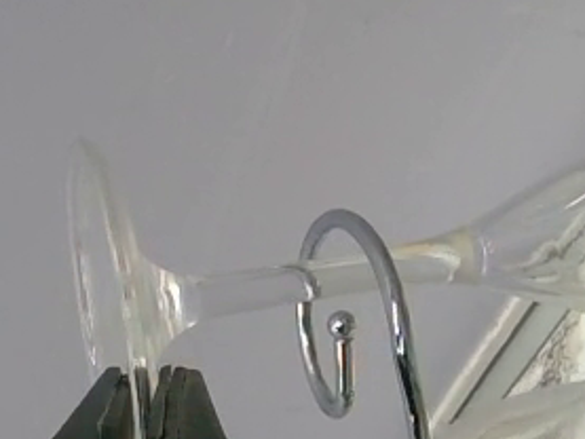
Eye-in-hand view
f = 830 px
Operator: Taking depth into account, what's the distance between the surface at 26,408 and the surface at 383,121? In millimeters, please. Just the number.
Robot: 273
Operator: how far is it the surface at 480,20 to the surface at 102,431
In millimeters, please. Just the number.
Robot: 379
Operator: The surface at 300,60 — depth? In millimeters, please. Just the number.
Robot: 415
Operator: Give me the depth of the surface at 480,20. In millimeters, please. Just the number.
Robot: 441
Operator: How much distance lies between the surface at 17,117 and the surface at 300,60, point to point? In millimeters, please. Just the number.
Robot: 139
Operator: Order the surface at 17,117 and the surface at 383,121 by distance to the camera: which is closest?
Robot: surface at 17,117
